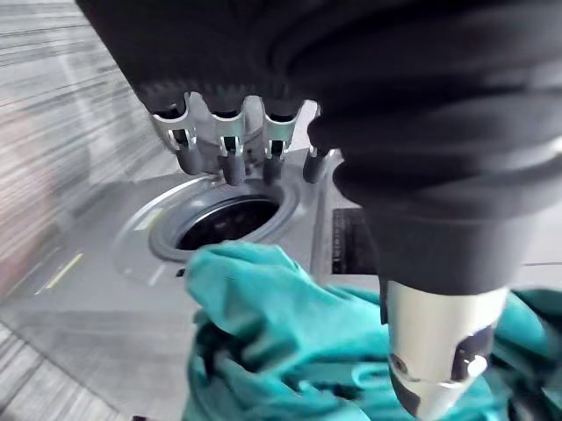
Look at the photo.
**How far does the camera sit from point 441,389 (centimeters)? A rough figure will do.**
9

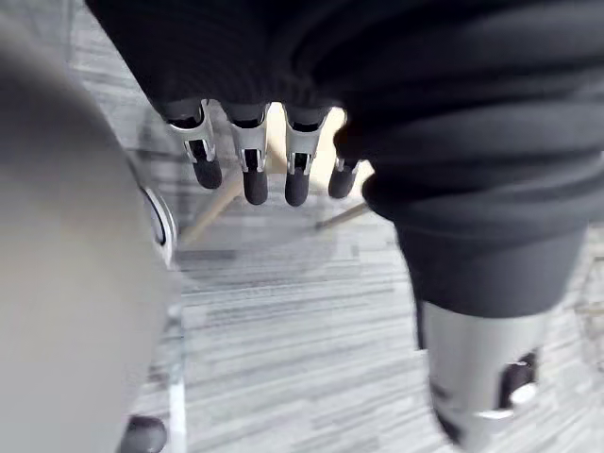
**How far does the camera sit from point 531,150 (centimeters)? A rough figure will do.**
6

